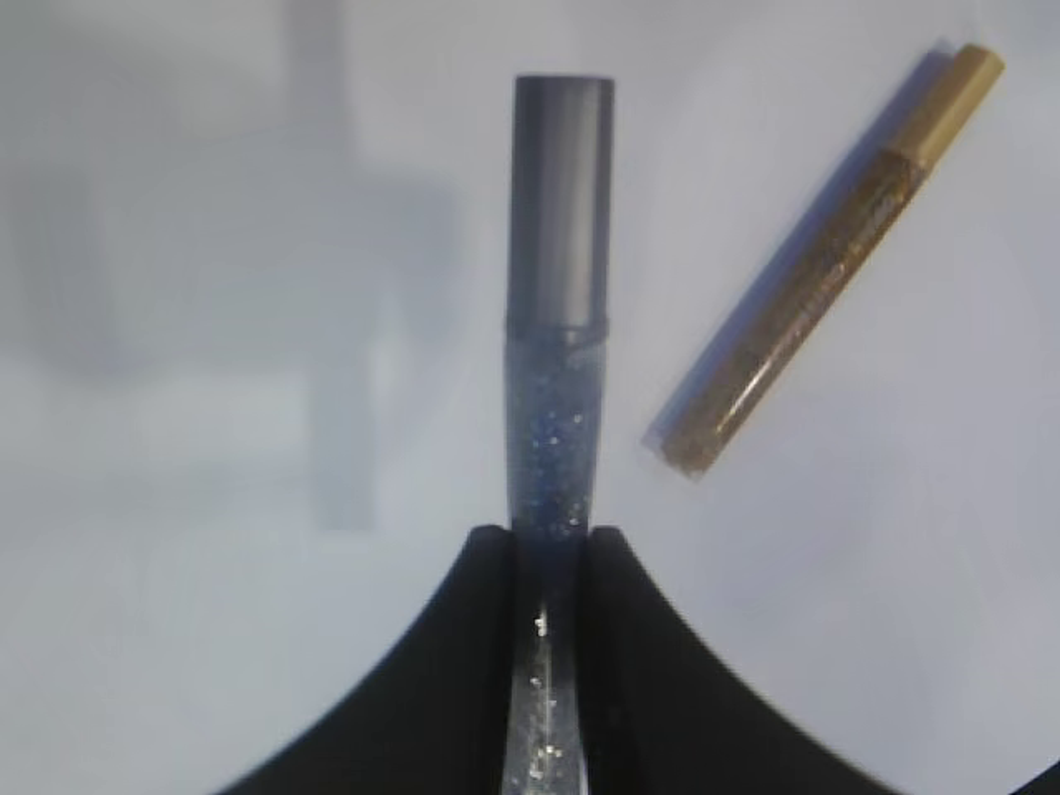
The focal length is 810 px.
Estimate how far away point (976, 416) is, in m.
0.234
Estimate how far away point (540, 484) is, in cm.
10.8
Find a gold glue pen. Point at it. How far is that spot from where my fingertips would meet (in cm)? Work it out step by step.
Where the fingertips would meet: at (546, 585), depth ≈ 12.0 cm
Gold glue pen: at (804, 293), depth ≈ 20.6 cm
Forward = object depth − fingertip depth = 20.6 − 12.0 = 8.6 cm
Right of the fingertips ≈ 6.6 cm
Down from the fingertips ≈ -5.1 cm
Total distance = √(forward² + right² + down²) = √(8.6² + 6.6² + (-5.1)²) = 12.0 cm
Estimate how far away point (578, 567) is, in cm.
10.8
